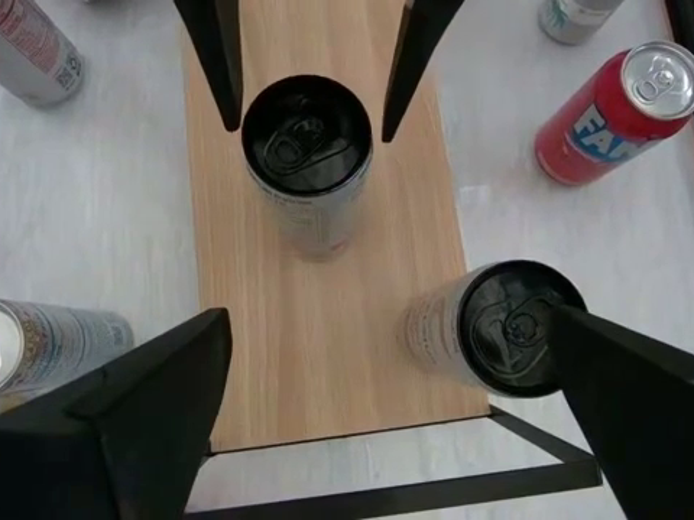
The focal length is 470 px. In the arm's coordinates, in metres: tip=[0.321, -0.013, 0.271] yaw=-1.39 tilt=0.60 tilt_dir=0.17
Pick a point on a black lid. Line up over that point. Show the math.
Black lid: pixel (513, 295)
Where the gripper would land: (363, 361)
Offset right in the image ≈ 0.056 m
Offset up in the image ≈ 0.023 m
Image right, in the arm's axes = (cos(yaw), sin(yaw)) = (cos(-1.39), sin(-1.39)) = (0.180, -0.984)
Image up, in the arm's axes = (-sin(yaw), cos(yaw)) = (0.984, 0.180)
Move = offset right × image right + offset up × image up = 0.056 × (0.180, -0.984) + 0.023 × (0.984, 0.180) = (0.033, -0.051) m
New position = tip + move = (0.321, -0.013) + (0.033, -0.051) = (0.354, -0.064) m
Distance to move = √(0.033² + (-0.051)²) = 0.061 m
Lined up before the move (within 0.02 m)? 0.061 ≥ 0.02, so no
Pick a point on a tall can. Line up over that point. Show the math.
Tall can: pixel (6, 347)
Where the gripper would land: (363, 361)
Offset right in the image ≈ -0.189 m
Offset up in the image ≈ 0.005 m
Image right, in the arm's axes = (cos(yaw), sin(yaw)) = (cos(-1.39), sin(-1.39)) = (0.180, -0.984)
Image up, in the arm's axes = (-sin(yaw), cos(yaw)) = (0.984, 0.180)
Move = offset right × image right + offset up × image up = -0.189 × (0.180, -0.984) + 0.005 × (0.984, 0.180) = (-0.029, 0.187) m
New position = tip + move = (0.321, -0.013) + (-0.029, 0.187) = (0.292, 0.174) m
Distance to move = √((-0.029)² + 0.187²) = 0.189 m
Lined up before the move (within 0.02 m)? 0.189 ≥ 0.02, so no
